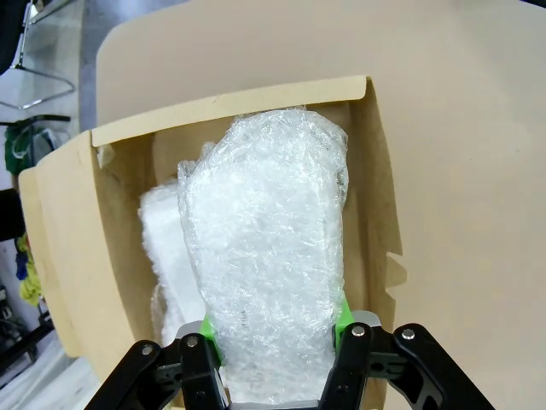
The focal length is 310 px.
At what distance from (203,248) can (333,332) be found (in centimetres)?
5.9

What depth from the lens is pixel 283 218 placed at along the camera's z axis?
10.1 centimetres

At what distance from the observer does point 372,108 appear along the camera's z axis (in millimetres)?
164

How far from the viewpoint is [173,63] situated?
25.5 cm

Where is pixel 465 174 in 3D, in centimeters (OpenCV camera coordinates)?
(16.8, -3.1, 23.8)

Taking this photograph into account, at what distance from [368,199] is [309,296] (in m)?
0.145

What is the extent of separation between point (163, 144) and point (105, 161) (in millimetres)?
78

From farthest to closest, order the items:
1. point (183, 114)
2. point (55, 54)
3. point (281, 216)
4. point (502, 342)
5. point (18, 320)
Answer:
1. point (18, 320)
2. point (55, 54)
3. point (502, 342)
4. point (183, 114)
5. point (281, 216)

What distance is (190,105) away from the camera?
168mm

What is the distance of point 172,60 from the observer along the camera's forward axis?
0.835ft

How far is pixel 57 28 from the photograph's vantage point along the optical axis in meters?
1.164

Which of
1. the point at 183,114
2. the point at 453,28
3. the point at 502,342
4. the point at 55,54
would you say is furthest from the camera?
the point at 55,54

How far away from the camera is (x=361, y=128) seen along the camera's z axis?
0.217 meters

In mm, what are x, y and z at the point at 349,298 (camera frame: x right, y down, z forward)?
(67, 80, 268)

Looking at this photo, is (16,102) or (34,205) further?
(16,102)

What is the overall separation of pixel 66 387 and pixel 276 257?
5.243 feet

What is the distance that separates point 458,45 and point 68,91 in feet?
5.242

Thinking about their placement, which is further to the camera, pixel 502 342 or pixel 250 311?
pixel 502 342

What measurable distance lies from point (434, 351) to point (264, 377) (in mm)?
70

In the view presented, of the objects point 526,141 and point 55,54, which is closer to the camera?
point 526,141

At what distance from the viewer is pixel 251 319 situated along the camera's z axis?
10.9 cm

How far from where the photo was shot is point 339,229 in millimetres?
108

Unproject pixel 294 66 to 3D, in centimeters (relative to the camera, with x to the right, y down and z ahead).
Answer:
(1.6, -12.1, 24.2)
